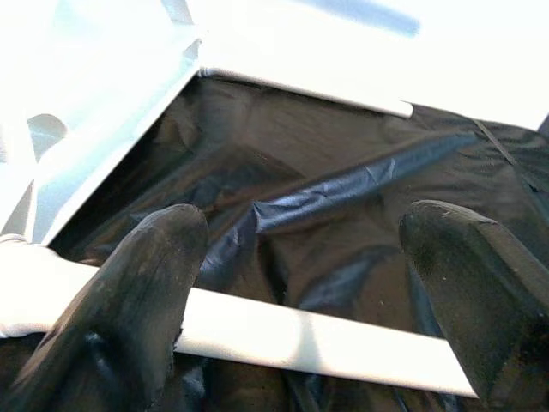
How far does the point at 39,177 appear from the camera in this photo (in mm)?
204

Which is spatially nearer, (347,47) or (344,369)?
(344,369)

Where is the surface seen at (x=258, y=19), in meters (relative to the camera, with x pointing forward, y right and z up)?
(0.710, -0.043, 0.374)

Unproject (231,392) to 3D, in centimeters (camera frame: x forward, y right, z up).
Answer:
(18.8, -2.6, -10.1)

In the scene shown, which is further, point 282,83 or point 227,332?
point 282,83

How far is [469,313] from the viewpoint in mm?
72

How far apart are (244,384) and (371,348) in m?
0.076

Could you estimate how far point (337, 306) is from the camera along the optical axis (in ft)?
0.825

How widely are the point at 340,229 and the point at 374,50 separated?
556mm

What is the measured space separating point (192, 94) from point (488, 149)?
20.34 inches

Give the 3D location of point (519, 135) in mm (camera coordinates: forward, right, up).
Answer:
(731, 498, 143)

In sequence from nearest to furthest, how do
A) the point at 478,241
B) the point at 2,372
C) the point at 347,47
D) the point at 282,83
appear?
the point at 478,241 → the point at 2,372 → the point at 282,83 → the point at 347,47

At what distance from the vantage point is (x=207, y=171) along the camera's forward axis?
0.361 m

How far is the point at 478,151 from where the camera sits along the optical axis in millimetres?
604

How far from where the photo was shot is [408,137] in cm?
56.6

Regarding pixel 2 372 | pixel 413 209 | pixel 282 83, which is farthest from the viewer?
pixel 282 83

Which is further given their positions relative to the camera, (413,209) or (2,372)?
(2,372)

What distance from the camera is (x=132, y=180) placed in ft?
1.067

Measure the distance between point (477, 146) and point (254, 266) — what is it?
53.5cm

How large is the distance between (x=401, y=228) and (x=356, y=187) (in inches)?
11.76

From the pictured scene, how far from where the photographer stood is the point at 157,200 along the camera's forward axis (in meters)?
0.306

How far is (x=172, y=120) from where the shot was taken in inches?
17.55

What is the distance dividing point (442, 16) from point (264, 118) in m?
0.477
